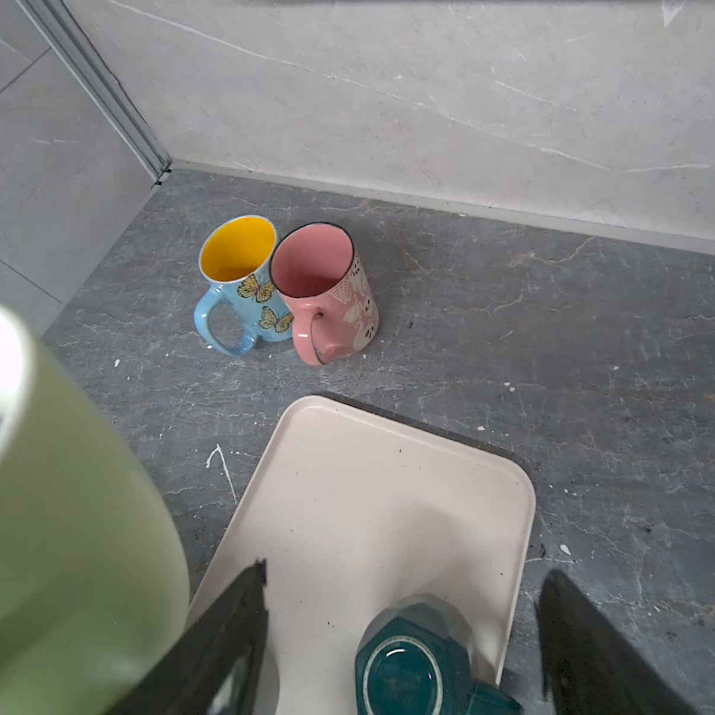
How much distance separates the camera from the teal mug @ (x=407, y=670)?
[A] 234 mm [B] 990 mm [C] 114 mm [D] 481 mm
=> [A]
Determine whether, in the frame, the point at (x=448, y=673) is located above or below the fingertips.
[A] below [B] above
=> [A]
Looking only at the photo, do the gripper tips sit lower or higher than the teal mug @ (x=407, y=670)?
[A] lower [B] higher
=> [B]
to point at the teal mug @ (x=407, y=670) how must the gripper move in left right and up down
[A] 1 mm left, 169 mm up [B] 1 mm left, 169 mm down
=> [B]
